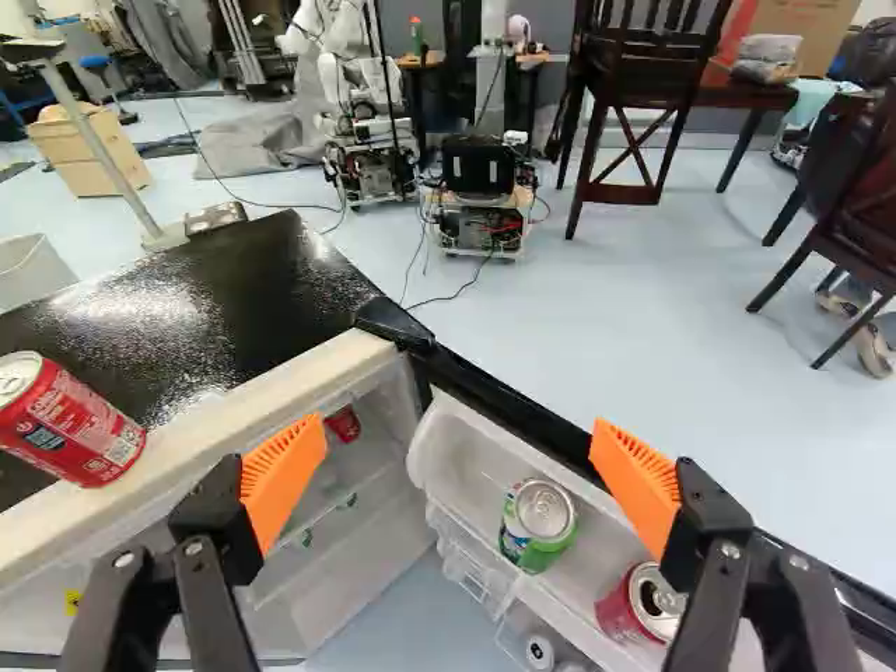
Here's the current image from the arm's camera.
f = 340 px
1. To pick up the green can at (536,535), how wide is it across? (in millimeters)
about 62mm
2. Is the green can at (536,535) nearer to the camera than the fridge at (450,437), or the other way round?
the green can
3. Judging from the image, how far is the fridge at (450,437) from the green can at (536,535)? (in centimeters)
about 13.6cm
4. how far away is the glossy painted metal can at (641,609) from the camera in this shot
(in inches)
about 10.0in
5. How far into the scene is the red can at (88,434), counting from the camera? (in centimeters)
about 23.3cm
